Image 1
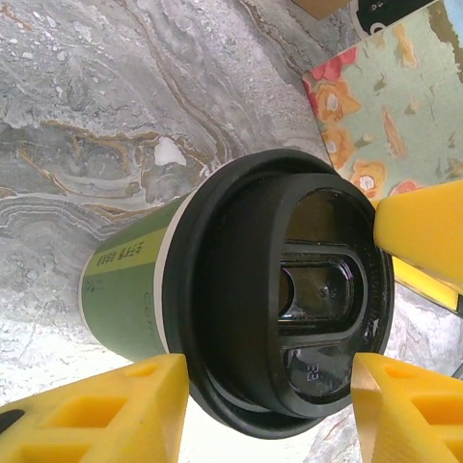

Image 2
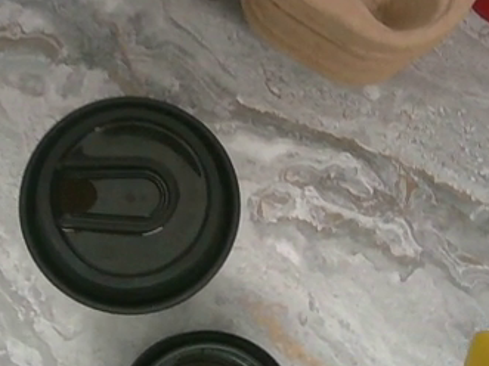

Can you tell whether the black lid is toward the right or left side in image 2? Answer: left
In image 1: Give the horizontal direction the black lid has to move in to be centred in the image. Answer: left
